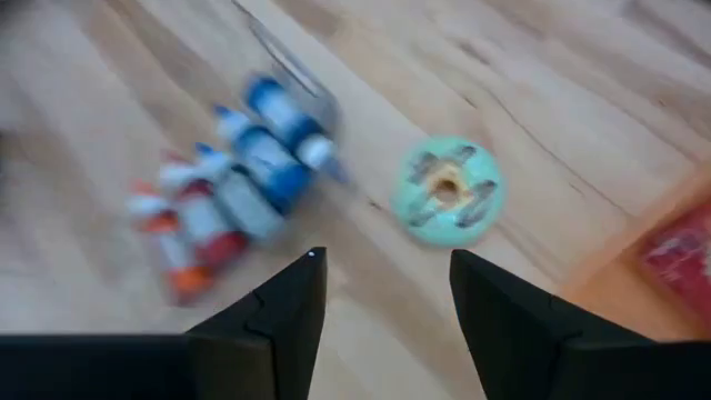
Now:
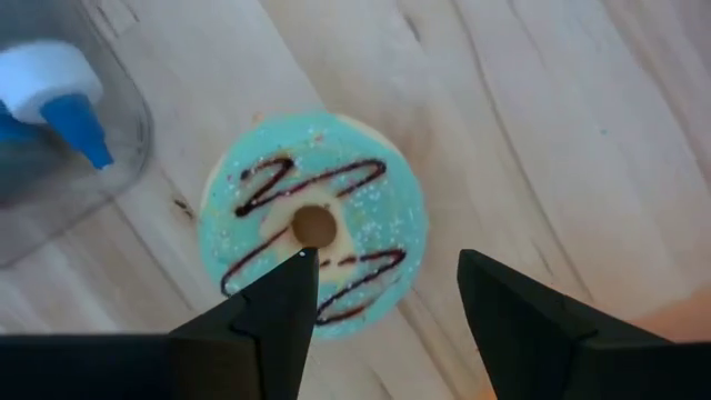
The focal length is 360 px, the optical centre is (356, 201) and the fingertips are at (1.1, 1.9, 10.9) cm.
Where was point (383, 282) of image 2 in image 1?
[490, 199]
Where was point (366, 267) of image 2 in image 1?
[479, 194]
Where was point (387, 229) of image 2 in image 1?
[483, 175]
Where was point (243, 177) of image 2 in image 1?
[415, 166]
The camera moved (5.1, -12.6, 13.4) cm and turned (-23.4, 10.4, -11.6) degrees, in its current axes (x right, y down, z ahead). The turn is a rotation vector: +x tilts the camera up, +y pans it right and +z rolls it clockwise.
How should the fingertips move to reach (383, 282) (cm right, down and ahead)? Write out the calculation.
In image 1: (490, 199)
Lens distortion: small
Without the rotation = (490, 199) rotated by (23.4, -10.4, 11.6) degrees = (439, 70)
Disparity in y = 70 - 282 = -212 px
Pixels from centre = 70 - 201 = -131 px
Depth = (focal length * move down - pixels from centre * move ahead) / disparity = (360 * (-12.6) - (-131) * 13.4) / (-212) = (-4536 - (-1755.4)) / (-212) = -2780.6 / (-212) = 13.1 cm
Right of the camera = (x - centre x) * depth / focal length = (383 - 356) * 13.1 / 360 = 1.0 cm
Down from the camera = (y - centre y) * depth / focal length = (282 - 201) * 13.1 / 360 = 2.9 cm
Offset = (right, down, depth) - fingertips = (1.0, 2.9, 13.1) - (1.1, 1.9, 10.9) = (-0.1, 1.0, 2.2) cm
Is that point where the fingertips would close? no
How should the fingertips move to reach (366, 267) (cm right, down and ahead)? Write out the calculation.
In image 1: (479, 194)
Lens distortion: small
Without the rotation = (479, 194) rotated by (23.4, -10.4, 11.6) degrees = (430, 62)
Disparity in y = 62 - 267 = -205 px
Pixels from centre = 62 - 201 = -139 px
Depth = (focal length * move down - pixels from centre * move ahead) / disparity = (360 * (-12.6) - (-139) * 13.4) / (-205) = (-4536 - (-1862.6)) / (-205) = -2673.4 / (-205) = 13.0 cm
Right of the camera = (x - centre x) * depth / focal length = (366 - 356) * 13.0 / 360 = 0.4 cm
Down from the camera = (y - centre y) * depth / focal length = (267 - 201) * 13.0 / 360 = 2.4 cm
Offset = (right, down, depth) - fingertips = (0.4, 2.4, 13.0) - (1.1, 1.9, 10.9) = (-0.7, 0.5, 2.1) cm
Is that point where the fingertips would close? no
